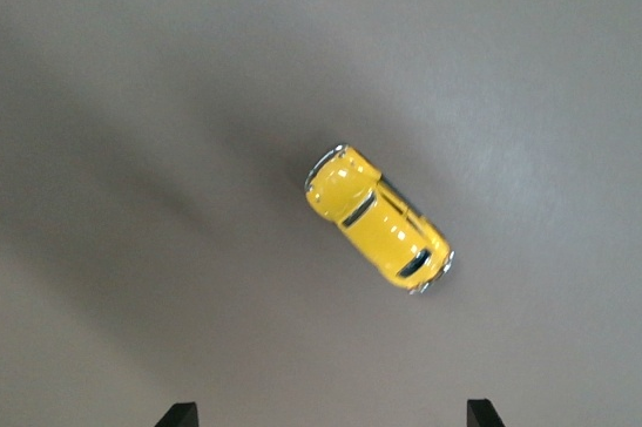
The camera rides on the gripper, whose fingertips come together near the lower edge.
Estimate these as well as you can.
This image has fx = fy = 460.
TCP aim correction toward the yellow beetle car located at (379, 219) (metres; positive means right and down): [+0.021, -0.059]
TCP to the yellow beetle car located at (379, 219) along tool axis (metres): 0.123
